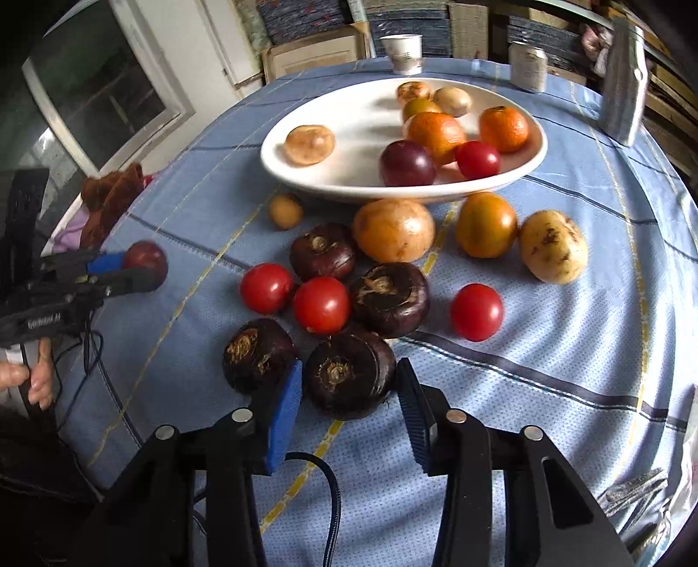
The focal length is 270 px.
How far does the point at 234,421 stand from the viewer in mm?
69

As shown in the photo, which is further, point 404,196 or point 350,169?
point 350,169

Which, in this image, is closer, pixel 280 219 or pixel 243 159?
pixel 280 219

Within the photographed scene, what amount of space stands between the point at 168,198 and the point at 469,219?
15.11 inches

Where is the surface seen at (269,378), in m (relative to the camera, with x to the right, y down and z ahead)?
(-0.039, 0.039, 0.121)

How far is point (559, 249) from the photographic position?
0.100 m

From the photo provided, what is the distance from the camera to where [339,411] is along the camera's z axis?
0.356 ft

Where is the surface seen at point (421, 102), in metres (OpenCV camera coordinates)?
(0.061, -0.171, 0.184)

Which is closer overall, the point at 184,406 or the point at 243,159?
the point at 184,406

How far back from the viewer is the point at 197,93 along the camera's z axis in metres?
0.903

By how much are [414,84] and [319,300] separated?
10.68 inches

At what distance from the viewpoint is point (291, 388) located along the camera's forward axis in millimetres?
96

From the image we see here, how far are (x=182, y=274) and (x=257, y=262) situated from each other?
86mm

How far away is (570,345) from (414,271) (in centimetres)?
9.9

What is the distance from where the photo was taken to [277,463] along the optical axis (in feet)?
0.210

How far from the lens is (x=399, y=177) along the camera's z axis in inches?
5.85

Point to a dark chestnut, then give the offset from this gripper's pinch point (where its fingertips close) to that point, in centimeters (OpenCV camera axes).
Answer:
(350, 376), offset (-0.2, -0.3, -1.8)

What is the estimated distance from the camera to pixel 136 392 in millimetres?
157
